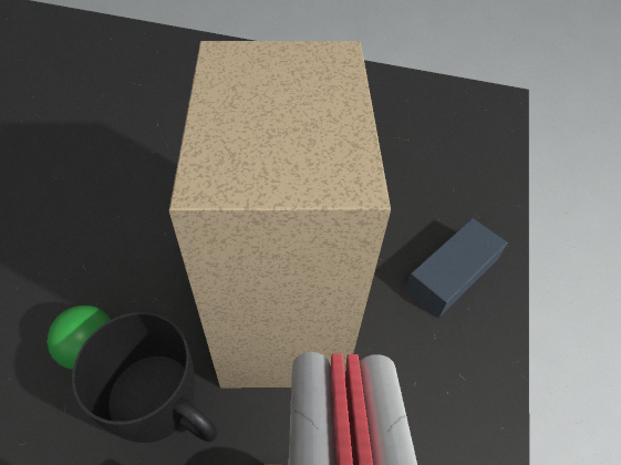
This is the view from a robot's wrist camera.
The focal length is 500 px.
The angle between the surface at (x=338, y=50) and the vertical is 90 degrees.
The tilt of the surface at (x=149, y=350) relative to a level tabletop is 81 degrees.
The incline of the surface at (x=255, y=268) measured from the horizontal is 90 degrees.
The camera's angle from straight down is 36 degrees.
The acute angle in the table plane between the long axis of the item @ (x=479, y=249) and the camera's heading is 43 degrees.
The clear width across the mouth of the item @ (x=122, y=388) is 81mm.
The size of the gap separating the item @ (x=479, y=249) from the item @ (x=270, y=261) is 67mm.
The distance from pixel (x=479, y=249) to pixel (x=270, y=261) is 287mm.
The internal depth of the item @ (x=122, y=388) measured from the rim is 70mm.
